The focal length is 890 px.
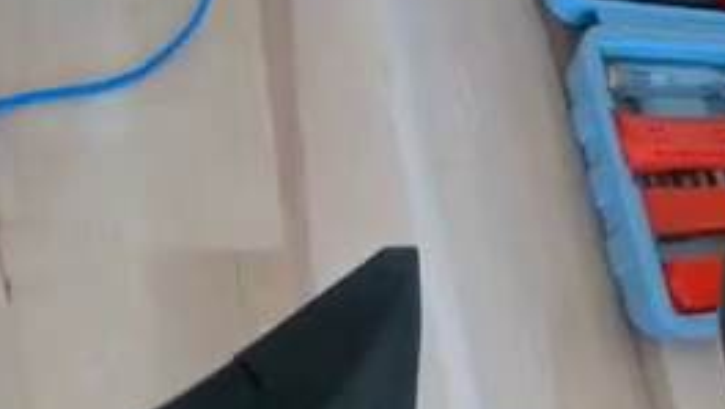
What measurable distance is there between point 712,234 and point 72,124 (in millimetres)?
227

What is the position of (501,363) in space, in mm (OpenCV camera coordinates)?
(47, 52, 292)

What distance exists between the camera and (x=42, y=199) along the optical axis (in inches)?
10.56

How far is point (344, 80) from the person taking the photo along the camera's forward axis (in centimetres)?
31.6

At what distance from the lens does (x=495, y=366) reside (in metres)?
0.292

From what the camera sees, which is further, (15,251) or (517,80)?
(517,80)

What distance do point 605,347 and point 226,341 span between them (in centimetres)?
13.1

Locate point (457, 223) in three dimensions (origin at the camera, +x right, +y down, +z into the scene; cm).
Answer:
(3.4, 0.6, 30.7)

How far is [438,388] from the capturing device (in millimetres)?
283

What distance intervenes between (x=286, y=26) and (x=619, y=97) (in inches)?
5.08

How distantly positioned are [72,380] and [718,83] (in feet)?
0.866

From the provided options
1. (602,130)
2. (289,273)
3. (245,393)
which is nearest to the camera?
(245,393)

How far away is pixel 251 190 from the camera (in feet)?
0.948

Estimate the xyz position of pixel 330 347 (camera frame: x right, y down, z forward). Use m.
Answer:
(-0.002, 0.012, 0.077)

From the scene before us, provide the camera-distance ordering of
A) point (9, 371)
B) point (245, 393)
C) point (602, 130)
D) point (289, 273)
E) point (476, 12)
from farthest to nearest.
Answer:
point (476, 12), point (602, 130), point (289, 273), point (9, 371), point (245, 393)

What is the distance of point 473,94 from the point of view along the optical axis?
1.086 feet

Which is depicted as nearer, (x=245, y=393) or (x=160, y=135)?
(x=245, y=393)

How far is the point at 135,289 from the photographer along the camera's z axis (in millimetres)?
266

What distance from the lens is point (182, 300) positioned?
0.269 meters

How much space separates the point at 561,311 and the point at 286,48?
0.134 m

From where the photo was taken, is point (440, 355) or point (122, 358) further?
point (440, 355)

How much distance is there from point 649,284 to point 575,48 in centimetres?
11.2

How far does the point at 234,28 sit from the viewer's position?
0.310 m
